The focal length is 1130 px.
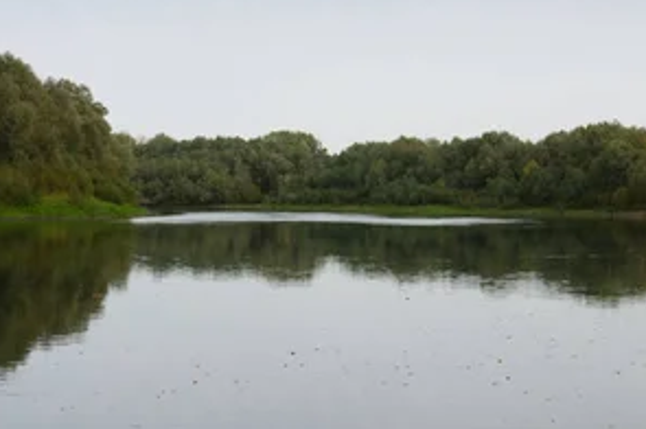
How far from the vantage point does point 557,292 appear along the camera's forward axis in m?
48.9

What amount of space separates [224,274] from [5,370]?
31475 mm

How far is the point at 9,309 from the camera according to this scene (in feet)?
131

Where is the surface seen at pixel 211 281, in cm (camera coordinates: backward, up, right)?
(-5475, -324, -542)

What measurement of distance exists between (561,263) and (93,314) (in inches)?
1372

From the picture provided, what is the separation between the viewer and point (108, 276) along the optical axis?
181ft

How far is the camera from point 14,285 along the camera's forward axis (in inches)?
1897

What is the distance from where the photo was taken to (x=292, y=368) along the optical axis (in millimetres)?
28831

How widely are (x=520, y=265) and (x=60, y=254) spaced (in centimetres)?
2784

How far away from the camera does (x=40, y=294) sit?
149 ft

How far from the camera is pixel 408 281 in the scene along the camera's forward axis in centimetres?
5471

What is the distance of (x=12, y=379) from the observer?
26.5m

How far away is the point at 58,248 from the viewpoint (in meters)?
76.7

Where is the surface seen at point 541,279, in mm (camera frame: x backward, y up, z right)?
(-55673, -3166, 10606)

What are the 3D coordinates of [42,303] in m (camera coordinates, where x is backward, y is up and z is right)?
(-42.51, -3.36, -10.65)
